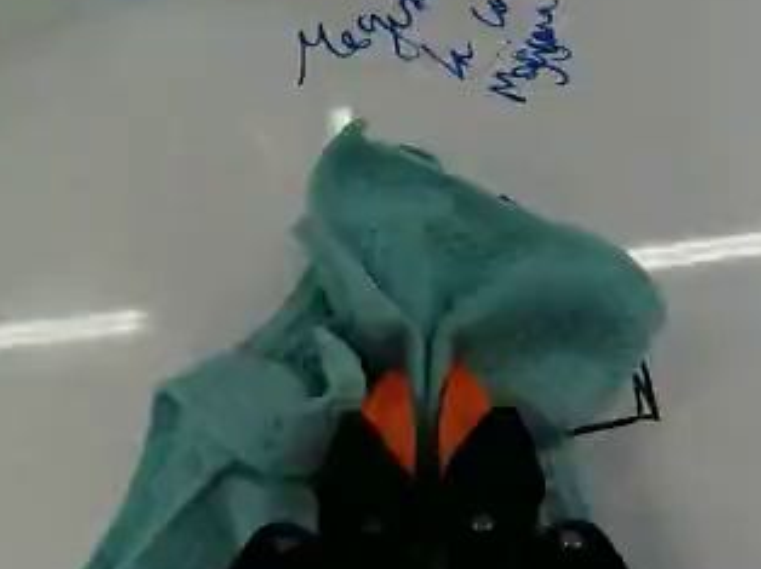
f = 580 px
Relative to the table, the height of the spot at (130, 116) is 0.0 centimeters.
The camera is 22.0 centimeters above the table.
